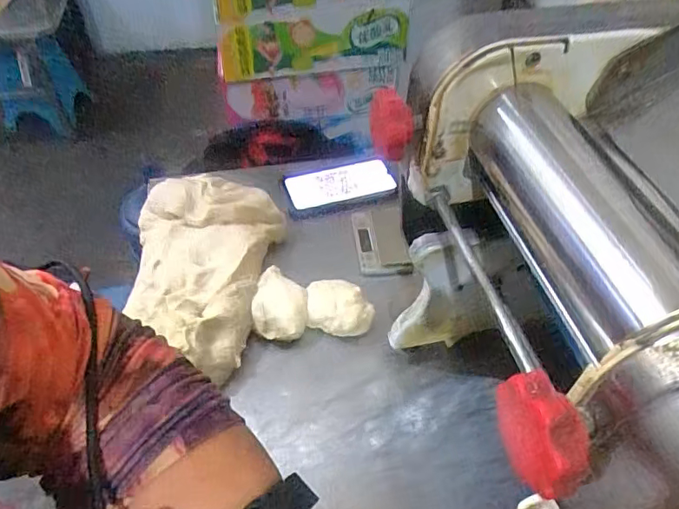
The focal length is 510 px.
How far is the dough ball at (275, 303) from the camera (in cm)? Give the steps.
Opposite edges: (275, 266), (275, 341)
Physical span ≈ 8.7 cm
Span in pixels = 341 − 266 = 75 px
Depth = focal length × physical span ÷ span in pixels = 510 × 8.7 ÷ 75 = 59.2 cm
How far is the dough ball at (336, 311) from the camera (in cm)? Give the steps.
Opposite edges: (306, 309), (375, 309)
Physical span ≈ 8.0 cm
Span in pixels = 375 − 306 = 69 px
Depth = focal length × physical span ÷ span in pixels = 510 × 8.0 ÷ 69 = 59.1 cm
